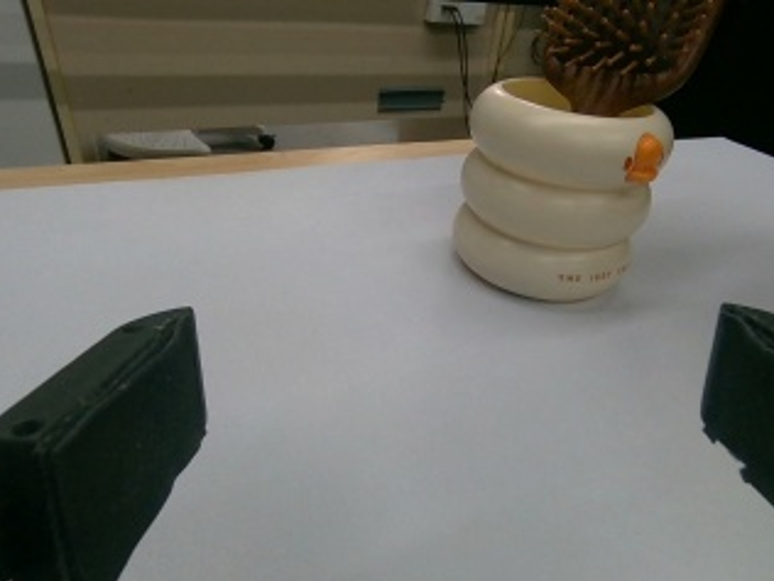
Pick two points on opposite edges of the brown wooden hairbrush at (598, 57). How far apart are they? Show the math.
Physical size ~ 7.4 cm
Endpoints: (544, 57), (699, 57)
Size in pixels = 699 - 544 = 155 px
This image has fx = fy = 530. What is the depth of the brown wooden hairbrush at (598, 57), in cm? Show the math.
Depth = focal length * physical size / size in pixels = 530 * 7.4 / 155 = 25.3 cm
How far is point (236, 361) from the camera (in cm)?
23.1
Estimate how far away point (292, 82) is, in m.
1.40
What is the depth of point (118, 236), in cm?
31.1
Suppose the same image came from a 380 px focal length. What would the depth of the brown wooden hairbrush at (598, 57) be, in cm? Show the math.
Depth = focal length * physical size / size in pixels = 380 * 7.4 / 155 = 18.1 cm
